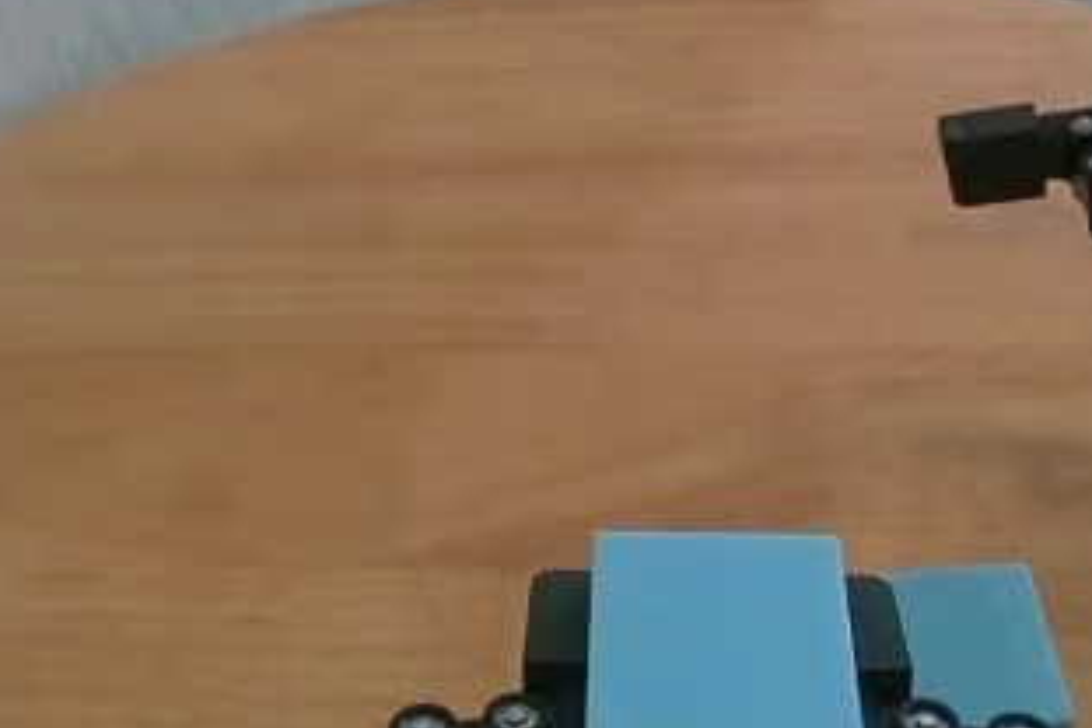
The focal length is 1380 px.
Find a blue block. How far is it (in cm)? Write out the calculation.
Pixel: (722, 677)
Opposite edges: (589, 707), (855, 707)
Apparent size = 855 - 589 = 266 px
True size ≈ 2.8 cm
Distance = focal length × true size / apparent size = 1380 × 2.8 / 266 = 14.5 cm
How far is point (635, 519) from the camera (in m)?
0.323
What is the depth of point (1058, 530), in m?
0.311
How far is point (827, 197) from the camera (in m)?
0.418
